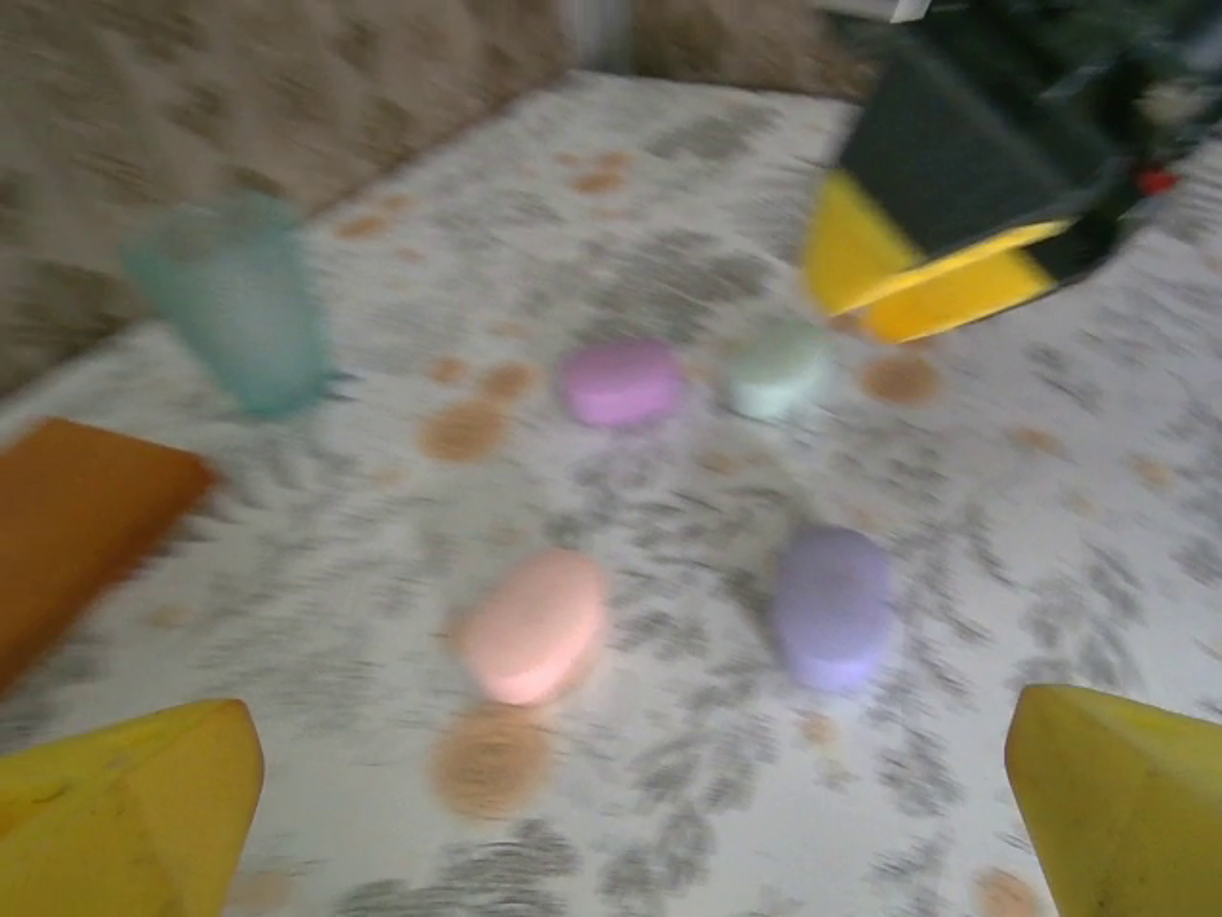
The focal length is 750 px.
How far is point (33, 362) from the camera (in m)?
0.457
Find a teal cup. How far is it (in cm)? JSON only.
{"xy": [222, 268], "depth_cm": 32.9}
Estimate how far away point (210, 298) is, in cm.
33.8
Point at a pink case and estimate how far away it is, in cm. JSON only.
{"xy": [531, 635], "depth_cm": 25.8}
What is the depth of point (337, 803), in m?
0.248
